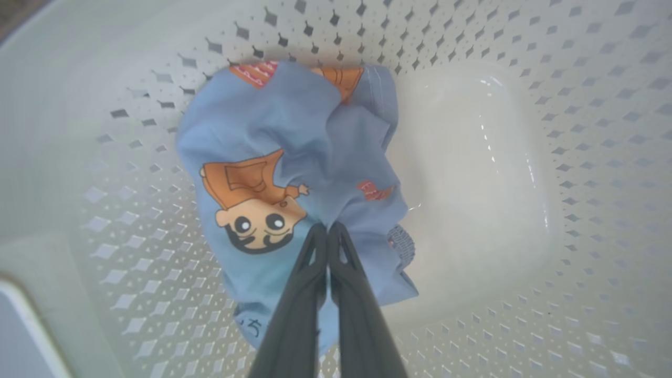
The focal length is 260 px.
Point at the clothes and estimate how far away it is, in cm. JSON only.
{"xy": [283, 157], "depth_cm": 11.4}
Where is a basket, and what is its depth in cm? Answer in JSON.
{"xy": [524, 53], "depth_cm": 15.7}
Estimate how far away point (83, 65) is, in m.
0.087
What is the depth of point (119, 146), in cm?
12.3
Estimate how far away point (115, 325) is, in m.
0.113
